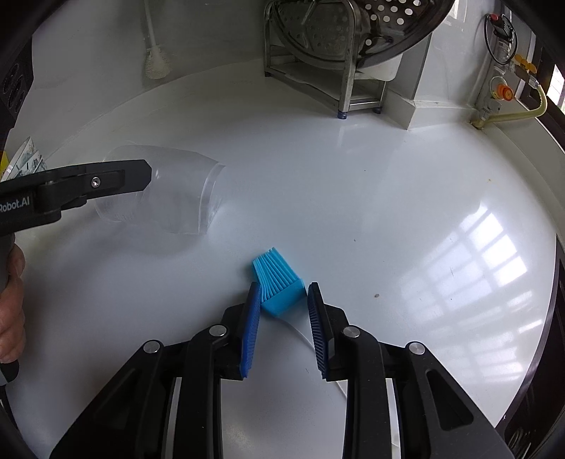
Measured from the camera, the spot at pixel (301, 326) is 119 mm away.
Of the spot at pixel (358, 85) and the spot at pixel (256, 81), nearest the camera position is the spot at pixel (358, 85).
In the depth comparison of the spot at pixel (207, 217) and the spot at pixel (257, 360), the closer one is the spot at pixel (257, 360).
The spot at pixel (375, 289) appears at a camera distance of 129 mm.
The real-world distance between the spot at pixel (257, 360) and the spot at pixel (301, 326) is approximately 32 mm.
